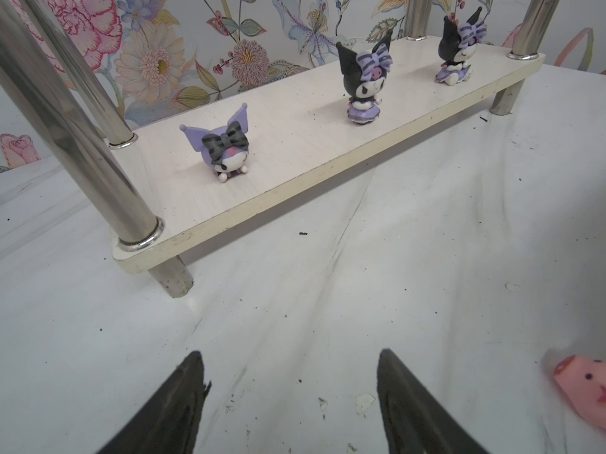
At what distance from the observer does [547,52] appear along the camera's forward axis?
1.683 ft

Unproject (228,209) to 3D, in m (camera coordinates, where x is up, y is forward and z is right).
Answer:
(0.012, 0.183, -0.054)

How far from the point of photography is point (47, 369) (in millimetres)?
183

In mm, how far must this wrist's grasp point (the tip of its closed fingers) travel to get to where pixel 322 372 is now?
87

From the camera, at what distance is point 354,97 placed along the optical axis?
23.2 cm

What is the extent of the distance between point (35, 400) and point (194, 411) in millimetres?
179

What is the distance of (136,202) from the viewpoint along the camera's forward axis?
0.510 ft

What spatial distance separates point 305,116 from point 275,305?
0.599ft

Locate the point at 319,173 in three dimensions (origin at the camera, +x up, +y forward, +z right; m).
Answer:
(0.042, 0.213, 0.013)

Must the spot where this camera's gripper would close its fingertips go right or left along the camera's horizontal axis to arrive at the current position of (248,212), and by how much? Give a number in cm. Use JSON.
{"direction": "left", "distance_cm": 3.7}

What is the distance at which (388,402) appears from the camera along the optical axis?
88 millimetres

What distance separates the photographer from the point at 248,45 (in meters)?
0.532

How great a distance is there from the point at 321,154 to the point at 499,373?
0.185 meters

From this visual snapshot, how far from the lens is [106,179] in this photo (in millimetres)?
136

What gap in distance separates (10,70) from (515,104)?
20.46 inches

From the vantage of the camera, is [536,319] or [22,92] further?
[536,319]

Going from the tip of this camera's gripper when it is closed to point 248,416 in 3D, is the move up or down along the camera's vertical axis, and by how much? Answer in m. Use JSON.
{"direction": "down", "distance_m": 0.059}

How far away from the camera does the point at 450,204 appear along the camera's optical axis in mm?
261

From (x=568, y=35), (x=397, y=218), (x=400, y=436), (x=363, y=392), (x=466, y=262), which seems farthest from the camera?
(x=568, y=35)

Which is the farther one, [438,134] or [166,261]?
[438,134]

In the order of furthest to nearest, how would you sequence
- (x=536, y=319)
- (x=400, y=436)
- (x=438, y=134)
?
(x=438, y=134) > (x=536, y=319) > (x=400, y=436)

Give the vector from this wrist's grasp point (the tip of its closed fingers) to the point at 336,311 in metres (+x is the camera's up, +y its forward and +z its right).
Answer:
(-0.011, 0.101, 0.030)

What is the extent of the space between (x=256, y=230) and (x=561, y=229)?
27.0cm

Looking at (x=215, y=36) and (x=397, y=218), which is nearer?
(x=397, y=218)

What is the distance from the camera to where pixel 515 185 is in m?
0.269

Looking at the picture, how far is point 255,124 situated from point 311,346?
8.23 inches

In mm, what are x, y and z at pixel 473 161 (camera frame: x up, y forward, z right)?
(71, 301, 195)
